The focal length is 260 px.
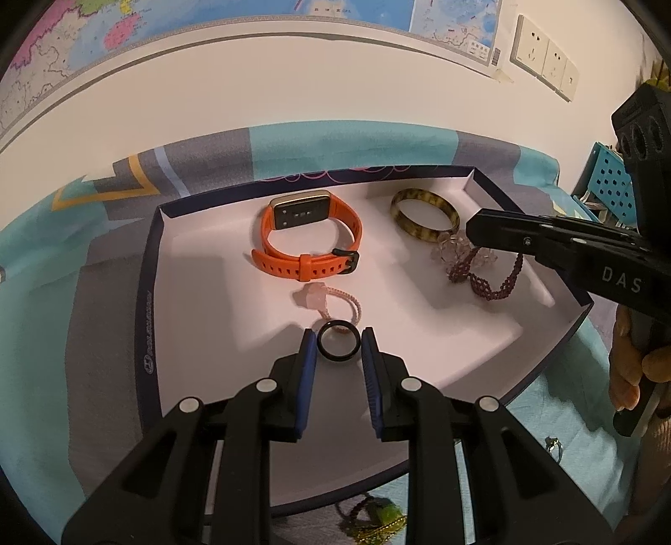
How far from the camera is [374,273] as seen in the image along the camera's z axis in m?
0.164

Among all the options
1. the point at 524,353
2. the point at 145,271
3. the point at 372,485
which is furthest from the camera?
the point at 524,353

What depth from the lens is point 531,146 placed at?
1.138 ft

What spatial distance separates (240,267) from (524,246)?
16.7cm

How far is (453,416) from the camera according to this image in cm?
6.4

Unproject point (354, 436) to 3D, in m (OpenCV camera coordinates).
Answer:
(0.008, 0.078, 0.103)

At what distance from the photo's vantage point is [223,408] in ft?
0.230

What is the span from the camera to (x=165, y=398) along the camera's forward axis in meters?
0.088

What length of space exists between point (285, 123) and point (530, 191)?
13.81 inches

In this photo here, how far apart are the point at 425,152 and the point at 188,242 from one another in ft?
0.893

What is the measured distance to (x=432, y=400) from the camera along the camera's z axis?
0.067 meters

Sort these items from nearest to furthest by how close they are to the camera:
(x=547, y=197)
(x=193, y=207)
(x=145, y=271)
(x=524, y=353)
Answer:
(x=145, y=271), (x=524, y=353), (x=193, y=207), (x=547, y=197)

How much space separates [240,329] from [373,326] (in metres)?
0.074

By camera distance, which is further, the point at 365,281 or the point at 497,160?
the point at 497,160

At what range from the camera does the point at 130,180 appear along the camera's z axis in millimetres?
175

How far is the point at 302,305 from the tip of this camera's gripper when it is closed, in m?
0.028

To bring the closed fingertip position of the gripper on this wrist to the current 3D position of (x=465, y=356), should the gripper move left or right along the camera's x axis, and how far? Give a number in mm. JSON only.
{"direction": "right", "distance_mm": 76}

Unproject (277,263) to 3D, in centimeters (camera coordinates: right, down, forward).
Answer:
(-3.4, -0.4, 14.5)

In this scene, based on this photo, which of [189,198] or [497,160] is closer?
[189,198]

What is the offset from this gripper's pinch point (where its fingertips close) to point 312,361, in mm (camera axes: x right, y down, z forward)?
(-10, 2, -30)

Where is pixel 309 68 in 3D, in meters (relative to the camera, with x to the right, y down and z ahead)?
(-0.026, -0.190, 0.186)

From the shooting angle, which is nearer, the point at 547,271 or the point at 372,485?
the point at 372,485

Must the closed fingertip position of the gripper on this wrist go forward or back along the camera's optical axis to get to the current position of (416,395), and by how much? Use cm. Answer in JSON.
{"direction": "back", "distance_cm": 6.0}

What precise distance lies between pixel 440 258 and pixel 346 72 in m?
0.199

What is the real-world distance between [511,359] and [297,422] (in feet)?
0.465

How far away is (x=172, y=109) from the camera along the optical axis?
0.165m

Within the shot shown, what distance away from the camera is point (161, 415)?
0.079 m
